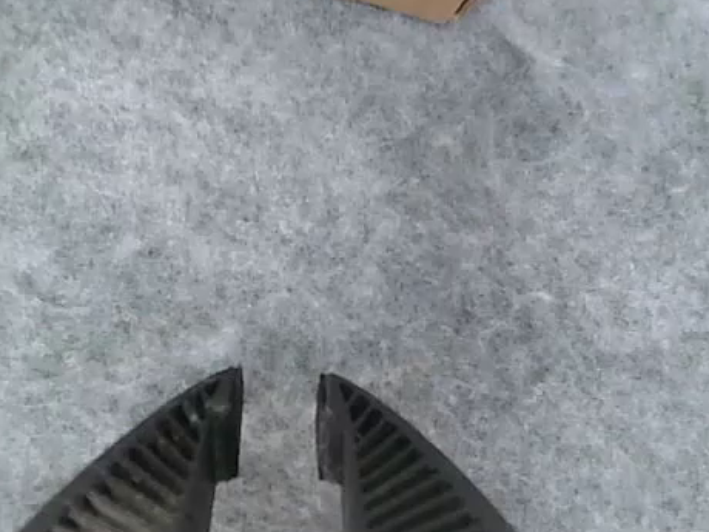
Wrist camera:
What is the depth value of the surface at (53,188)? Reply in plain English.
The surface at (53,188) is at a depth of 14.2cm.
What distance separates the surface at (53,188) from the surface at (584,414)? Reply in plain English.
The actual distance between the surface at (53,188) and the surface at (584,414) is close to 12.8cm.
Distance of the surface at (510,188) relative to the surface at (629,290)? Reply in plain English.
Taking depth into account, the surface at (629,290) and the surface at (510,188) are 3.8cm apart.
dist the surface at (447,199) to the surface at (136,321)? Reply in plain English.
The distance from the surface at (447,199) to the surface at (136,321) is 7.6cm.
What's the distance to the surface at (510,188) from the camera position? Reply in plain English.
Relative to the camera, the surface at (510,188) sits at a depth of 16.9cm.
